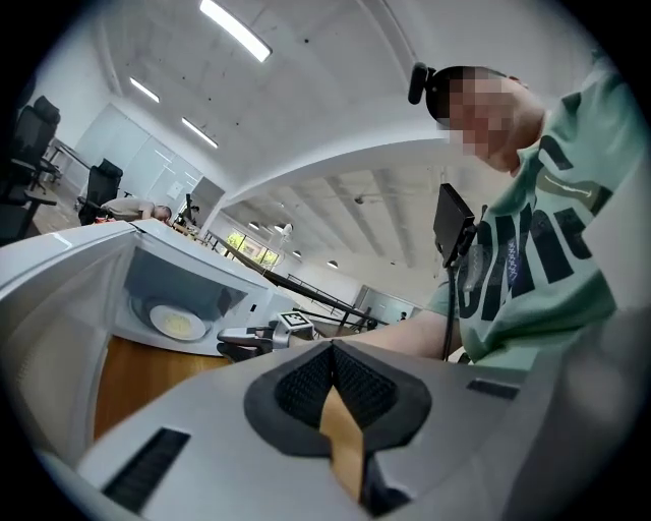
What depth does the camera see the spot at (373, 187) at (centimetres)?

328 cm

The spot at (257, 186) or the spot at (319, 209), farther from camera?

the spot at (319, 209)

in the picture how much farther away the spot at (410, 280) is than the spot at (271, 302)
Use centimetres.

565 cm

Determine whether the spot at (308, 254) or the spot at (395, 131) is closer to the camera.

the spot at (395, 131)

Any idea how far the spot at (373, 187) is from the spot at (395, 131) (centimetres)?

255 cm

